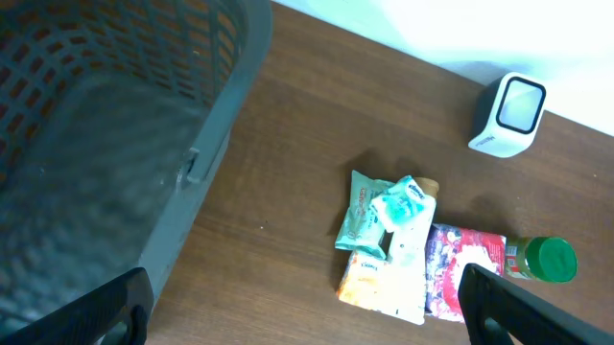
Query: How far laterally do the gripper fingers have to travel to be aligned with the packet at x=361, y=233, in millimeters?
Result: right: 79 millimeters
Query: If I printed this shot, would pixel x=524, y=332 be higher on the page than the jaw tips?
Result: no
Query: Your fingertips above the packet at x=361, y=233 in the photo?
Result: no
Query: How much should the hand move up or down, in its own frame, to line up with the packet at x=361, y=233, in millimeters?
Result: down: 210 millimeters
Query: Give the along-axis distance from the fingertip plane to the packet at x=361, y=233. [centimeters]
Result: about 30.4 centimeters
